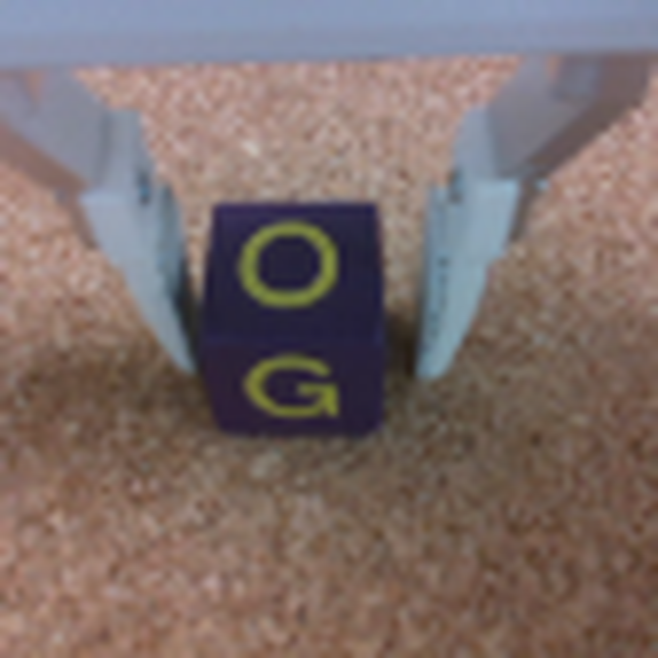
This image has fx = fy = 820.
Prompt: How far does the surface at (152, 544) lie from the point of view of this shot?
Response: Around 0.163 m.

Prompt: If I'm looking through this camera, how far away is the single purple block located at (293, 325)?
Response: Around 0.161 m.

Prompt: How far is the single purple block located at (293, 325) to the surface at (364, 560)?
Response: Around 0.048 m.

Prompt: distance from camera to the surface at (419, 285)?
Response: Around 0.200 m.

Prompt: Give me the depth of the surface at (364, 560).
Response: Around 0.160 m.

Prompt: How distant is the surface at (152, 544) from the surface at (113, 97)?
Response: Around 0.145 m.

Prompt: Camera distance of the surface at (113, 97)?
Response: Around 0.249 m.

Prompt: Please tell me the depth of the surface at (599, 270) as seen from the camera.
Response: Around 0.202 m.

